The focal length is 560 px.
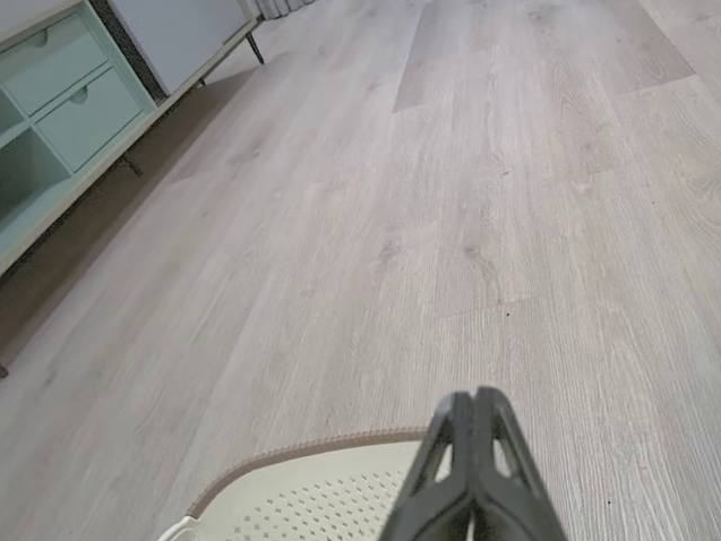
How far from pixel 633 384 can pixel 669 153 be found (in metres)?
0.54

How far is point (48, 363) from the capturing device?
1304mm

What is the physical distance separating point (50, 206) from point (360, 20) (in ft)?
6.14

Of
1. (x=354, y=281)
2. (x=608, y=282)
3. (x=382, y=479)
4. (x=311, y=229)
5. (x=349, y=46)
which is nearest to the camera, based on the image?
(x=382, y=479)

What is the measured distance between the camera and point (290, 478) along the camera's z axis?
0.56 metres

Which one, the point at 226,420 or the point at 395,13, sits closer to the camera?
the point at 226,420

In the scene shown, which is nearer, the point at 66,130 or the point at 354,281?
the point at 354,281

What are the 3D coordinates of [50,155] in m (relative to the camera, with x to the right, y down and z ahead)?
(-0.755, -0.278, 1.588)

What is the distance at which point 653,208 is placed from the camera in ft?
2.81

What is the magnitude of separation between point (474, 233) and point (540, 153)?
0.924ft

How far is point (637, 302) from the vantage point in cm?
71.0

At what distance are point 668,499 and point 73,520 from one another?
0.81 meters

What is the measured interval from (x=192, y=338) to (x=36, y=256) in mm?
1022

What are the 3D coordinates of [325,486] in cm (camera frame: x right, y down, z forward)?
(-3.4, 21.6, 56.2)

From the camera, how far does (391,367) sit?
82.9cm

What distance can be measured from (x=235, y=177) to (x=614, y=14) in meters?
1.22

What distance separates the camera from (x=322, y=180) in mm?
1484

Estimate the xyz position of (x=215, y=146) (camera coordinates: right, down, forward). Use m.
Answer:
(-0.476, -0.412, 2.087)

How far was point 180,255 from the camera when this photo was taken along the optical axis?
1.46m

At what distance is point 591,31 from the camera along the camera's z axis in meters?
1.59

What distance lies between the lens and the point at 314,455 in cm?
54.3

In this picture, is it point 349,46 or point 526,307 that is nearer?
point 526,307

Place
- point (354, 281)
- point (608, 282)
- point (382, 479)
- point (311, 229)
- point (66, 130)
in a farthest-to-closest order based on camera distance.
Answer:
1. point (66, 130)
2. point (311, 229)
3. point (354, 281)
4. point (608, 282)
5. point (382, 479)
